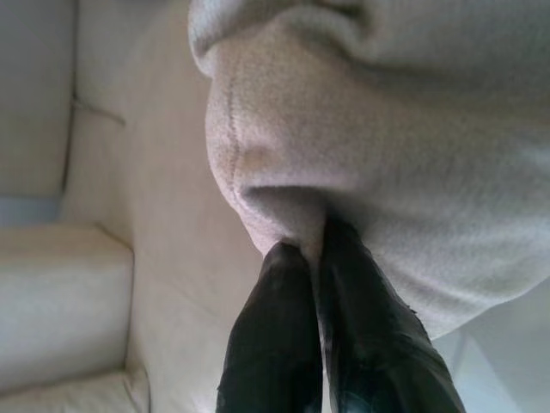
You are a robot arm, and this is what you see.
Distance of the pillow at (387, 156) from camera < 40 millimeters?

No

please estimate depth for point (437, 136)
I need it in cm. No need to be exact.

6 centimeters

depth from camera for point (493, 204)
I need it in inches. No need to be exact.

3 inches

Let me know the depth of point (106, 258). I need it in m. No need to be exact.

0.80 meters

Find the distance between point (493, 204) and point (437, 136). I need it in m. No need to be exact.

0.02 meters

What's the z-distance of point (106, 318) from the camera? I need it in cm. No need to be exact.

83 centimeters

